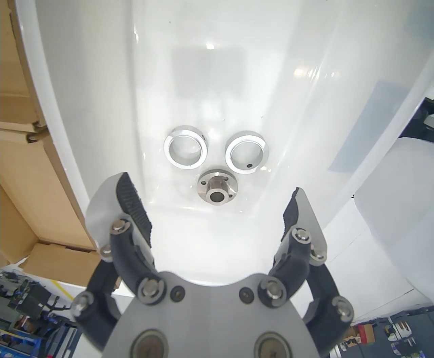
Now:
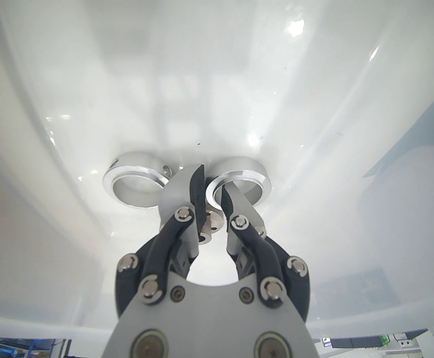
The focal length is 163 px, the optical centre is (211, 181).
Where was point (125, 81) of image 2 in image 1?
[190, 82]
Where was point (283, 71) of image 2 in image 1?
[270, 77]
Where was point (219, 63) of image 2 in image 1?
[237, 73]
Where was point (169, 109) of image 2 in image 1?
[209, 97]
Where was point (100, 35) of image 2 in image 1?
[182, 59]
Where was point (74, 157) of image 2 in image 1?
[148, 128]
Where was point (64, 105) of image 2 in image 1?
[154, 94]
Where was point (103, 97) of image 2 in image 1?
[176, 90]
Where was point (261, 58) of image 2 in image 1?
[258, 70]
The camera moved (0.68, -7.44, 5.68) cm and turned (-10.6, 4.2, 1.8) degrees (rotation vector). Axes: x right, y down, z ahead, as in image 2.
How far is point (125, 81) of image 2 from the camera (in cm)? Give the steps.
Same point in image 1: (190, 82)
Lens distortion: small
Without the rotation = (190, 82) rotated by (10.6, -4.2, -1.8) degrees = (169, 34)
Parallax in y = 34 - 81 = -47 px
Pixels from centre = 34 - 181 = -147 px
Depth = (focal length * move down - pixels from centre * move ahead) / parallax = (163 * (-7.44) - (-147) * 5.68) / (-47) = (-1212.72 - (-834.96)) / (-47) = -377.76 / (-47) = 8.0 cm
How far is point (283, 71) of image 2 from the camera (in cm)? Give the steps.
Same point in image 1: (270, 77)
Lens distortion: small
Without the rotation = (270, 77) rotated by (10.6, -4.2, -1.8) degrees = (260, 30)
Parallax in y = 30 - 71 = -41 px
Pixels from centre = 30 - 181 = -151 px
Depth = (focal length * move down - pixels from centre * move ahead) / parallax = (163 * (-7.44) - (-151) * 5.68) / (-41) = (-1212.72 - (-857.68)) / (-41) = -355.04 / (-41) = 8.7 cm
